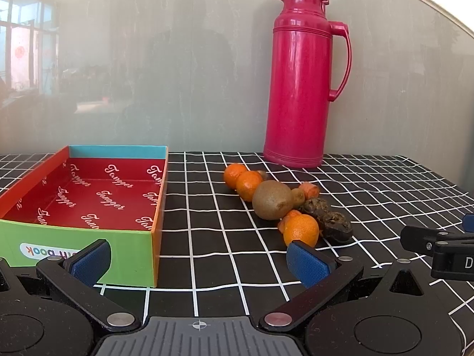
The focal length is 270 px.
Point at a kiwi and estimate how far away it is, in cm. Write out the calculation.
Position in the image: (272, 200)
Edges: (252, 200), (292, 200)
Size in the image = 292 - 252 = 40 px
Physical size ≈ 4.8 cm
Depth = focal length * physical size / size in the image = 270 * 4.8 / 40 = 32.4 cm
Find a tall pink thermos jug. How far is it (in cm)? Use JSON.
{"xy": [300, 93], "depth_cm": 47.8}
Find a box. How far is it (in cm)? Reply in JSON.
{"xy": [87, 194], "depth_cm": 36.5}
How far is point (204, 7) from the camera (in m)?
0.51
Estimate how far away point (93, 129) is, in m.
0.59
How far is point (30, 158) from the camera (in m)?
0.51
